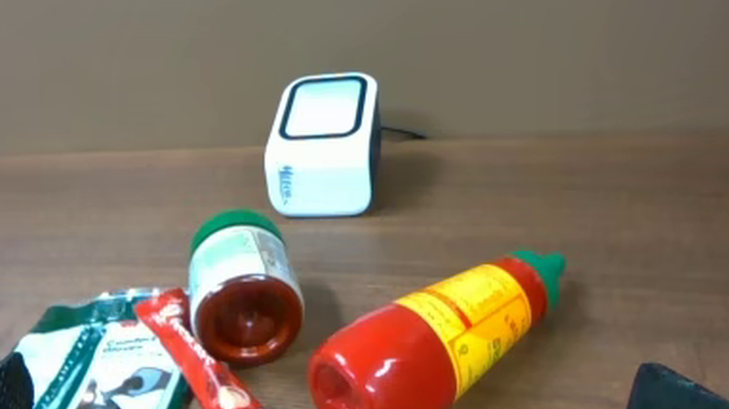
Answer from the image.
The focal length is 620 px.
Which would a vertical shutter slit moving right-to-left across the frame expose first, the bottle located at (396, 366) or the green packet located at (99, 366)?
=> the bottle
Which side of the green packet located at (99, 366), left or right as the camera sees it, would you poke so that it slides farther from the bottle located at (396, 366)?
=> right
